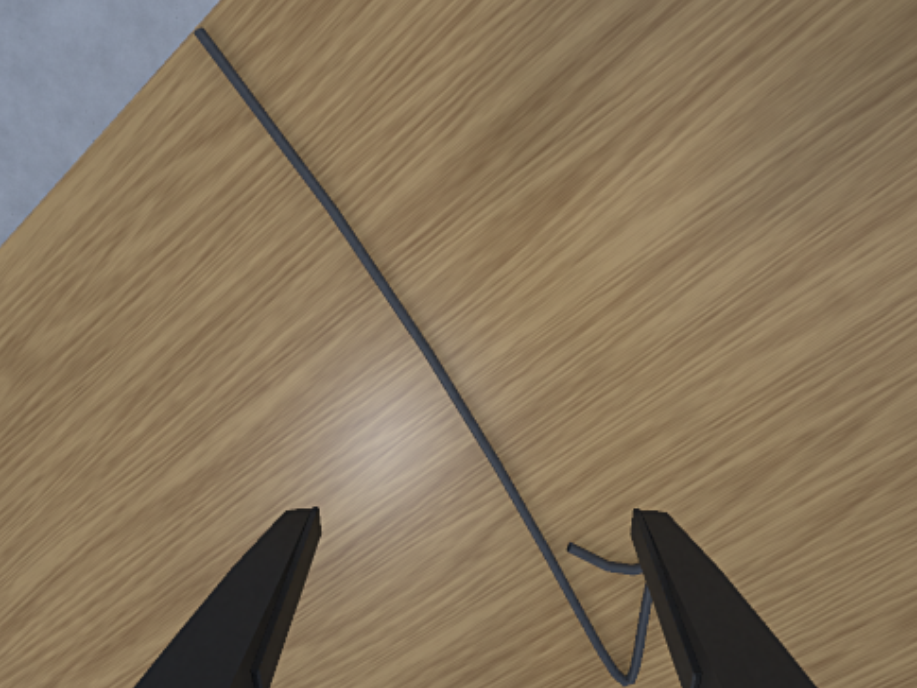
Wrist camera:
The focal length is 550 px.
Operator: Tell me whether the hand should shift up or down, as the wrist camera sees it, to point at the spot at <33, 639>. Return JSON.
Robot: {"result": "down"}
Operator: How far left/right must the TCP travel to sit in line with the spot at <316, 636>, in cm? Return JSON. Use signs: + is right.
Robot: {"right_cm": -6.9}
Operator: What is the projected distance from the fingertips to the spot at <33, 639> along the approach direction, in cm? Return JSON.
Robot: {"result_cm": 9.1}
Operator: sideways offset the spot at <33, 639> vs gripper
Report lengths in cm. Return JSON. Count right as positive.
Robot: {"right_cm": -20.9}
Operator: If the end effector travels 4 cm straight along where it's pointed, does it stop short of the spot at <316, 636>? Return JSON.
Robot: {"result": true}
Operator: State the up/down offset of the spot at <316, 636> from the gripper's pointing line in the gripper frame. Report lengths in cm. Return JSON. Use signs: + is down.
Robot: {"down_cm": 14.0}
